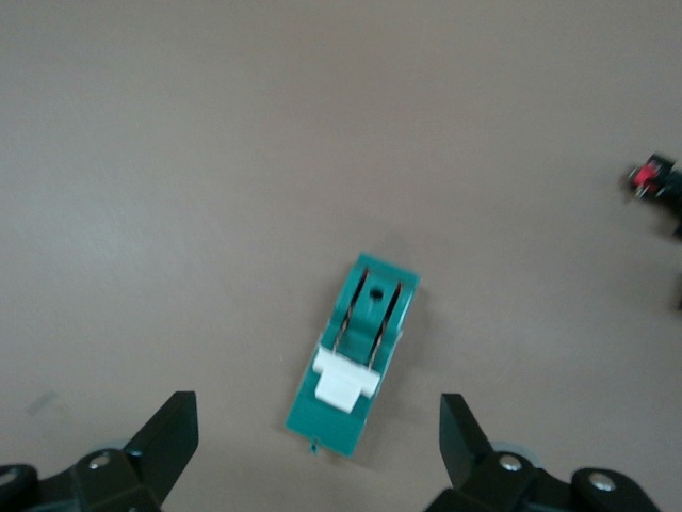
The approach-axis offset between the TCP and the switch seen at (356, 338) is 8.5cm.
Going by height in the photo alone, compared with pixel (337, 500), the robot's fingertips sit higher.
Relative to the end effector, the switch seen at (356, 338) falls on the right.
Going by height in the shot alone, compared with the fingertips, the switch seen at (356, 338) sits higher.
